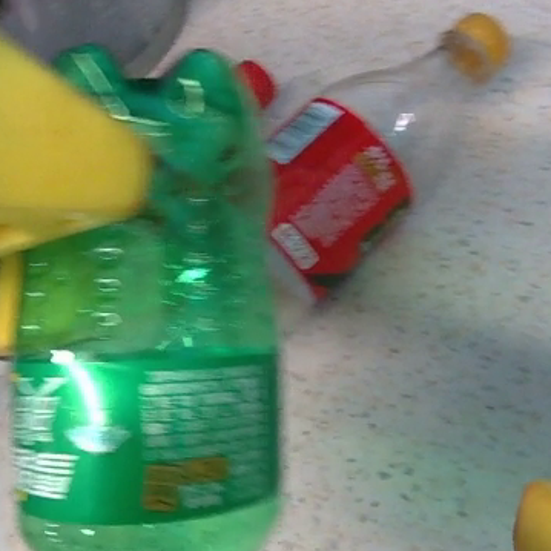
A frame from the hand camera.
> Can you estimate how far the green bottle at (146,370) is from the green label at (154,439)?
14 mm
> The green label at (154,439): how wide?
32 mm
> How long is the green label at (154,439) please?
57 mm
